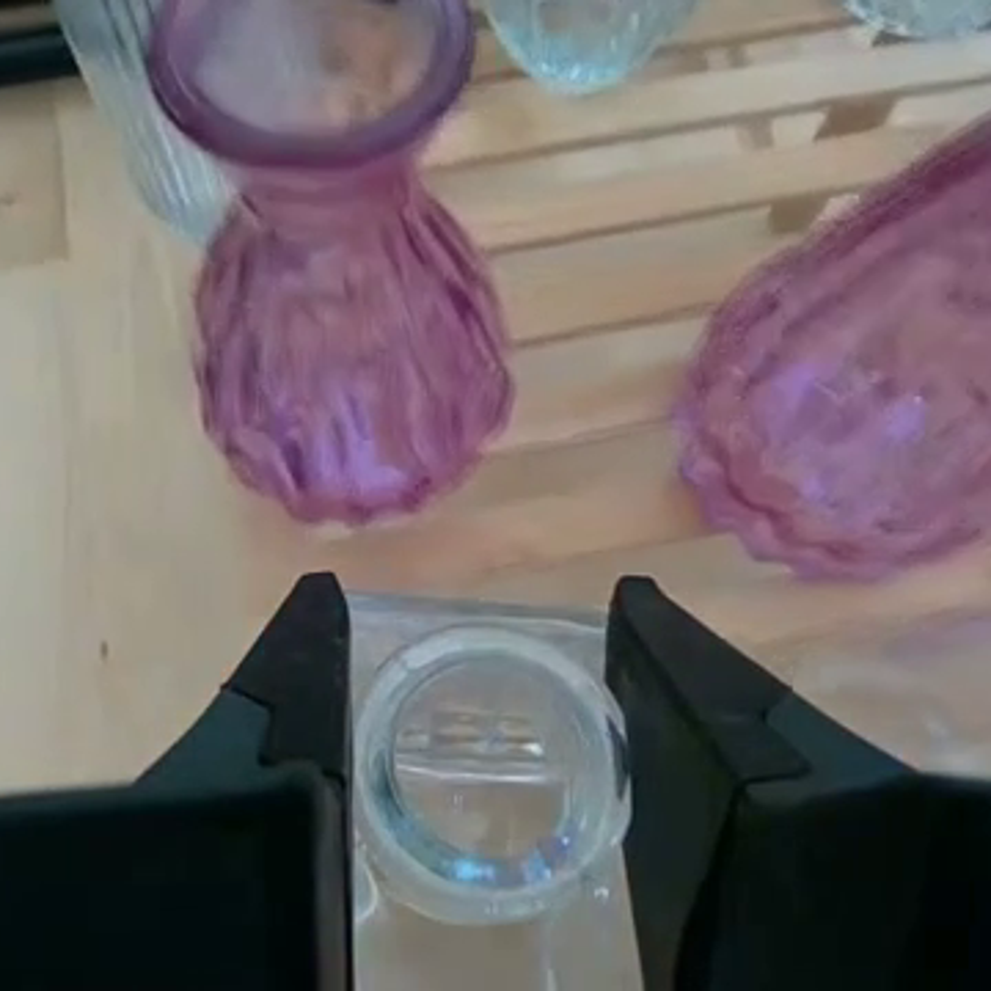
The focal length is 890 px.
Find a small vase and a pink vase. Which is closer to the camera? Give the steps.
Small vase: at (590, 56), depth ≈ 22.4 cm
Pink vase: at (350, 367), depth ≈ 13.9 cm
Compare the depths: 13.9 < 22.4
Closer: pink vase
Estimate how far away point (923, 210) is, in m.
0.134
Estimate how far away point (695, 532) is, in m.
0.195
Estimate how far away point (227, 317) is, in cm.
14.2
